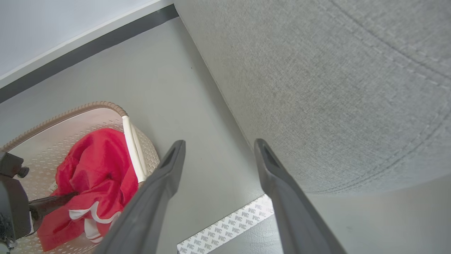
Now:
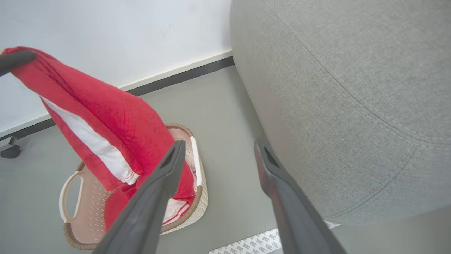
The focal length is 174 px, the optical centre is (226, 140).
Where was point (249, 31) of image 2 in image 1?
out of view
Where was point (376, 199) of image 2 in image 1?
[376, 179]
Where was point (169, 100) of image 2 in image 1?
[101, 69]
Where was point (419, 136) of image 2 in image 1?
out of view
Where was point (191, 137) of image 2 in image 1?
[123, 117]
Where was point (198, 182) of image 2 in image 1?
[140, 178]
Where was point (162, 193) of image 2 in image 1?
on the gripper
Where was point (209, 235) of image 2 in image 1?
[176, 227]
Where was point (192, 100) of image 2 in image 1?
[131, 66]
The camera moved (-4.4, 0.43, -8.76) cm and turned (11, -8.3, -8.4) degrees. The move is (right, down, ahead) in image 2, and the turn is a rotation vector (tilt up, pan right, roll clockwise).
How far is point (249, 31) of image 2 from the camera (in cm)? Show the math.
Same point in image 1: out of view, so can't triangulate
Depth by eye ≈ 34.8 cm
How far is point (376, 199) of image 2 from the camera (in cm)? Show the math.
Same point in image 1: (376, 179)
Lens distortion: too large to triangulate
Depth by eye ≈ 19.3 cm
